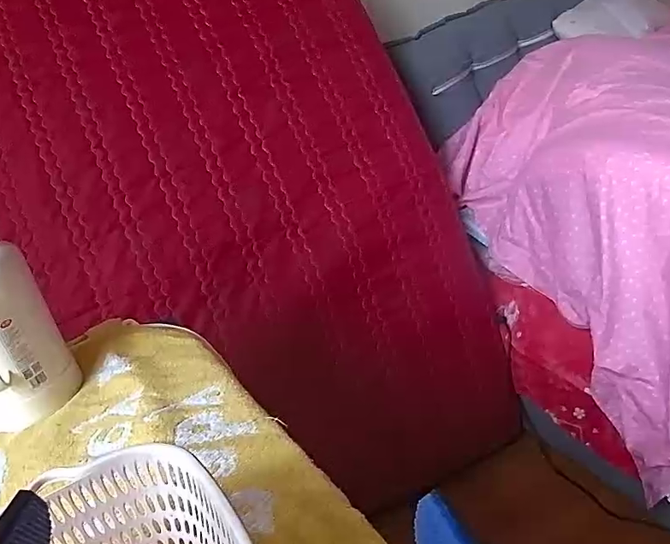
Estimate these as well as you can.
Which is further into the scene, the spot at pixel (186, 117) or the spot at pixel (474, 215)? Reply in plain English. Comparing the spot at pixel (186, 117) with the spot at pixel (474, 215), the object at greater depth is the spot at pixel (474, 215).
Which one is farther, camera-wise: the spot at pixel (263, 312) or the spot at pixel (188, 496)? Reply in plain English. Comparing how far the spot at pixel (263, 312) and the spot at pixel (188, 496) are from the camera, the farther is the spot at pixel (263, 312).
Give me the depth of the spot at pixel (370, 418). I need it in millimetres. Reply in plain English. The spot at pixel (370, 418) appears at a camera distance of 1124 mm.
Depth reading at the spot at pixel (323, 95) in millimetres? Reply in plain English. Looking through the camera, the spot at pixel (323, 95) is about 1120 mm away.
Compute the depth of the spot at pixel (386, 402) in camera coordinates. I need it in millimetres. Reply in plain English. Along the camera's viewing axis, the spot at pixel (386, 402) is 1136 mm out.
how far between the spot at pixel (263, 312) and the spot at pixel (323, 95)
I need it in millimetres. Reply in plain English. Straight-line distance, the spot at pixel (263, 312) to the spot at pixel (323, 95): 494 mm.
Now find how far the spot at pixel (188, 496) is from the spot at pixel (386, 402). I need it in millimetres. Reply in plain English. Measured in 3D, the distance from the spot at pixel (386, 402) to the spot at pixel (188, 496) is 922 mm.
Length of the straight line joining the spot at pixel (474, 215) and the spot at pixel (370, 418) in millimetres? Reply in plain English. The real-world distance between the spot at pixel (474, 215) and the spot at pixel (370, 418) is approximately 564 mm.
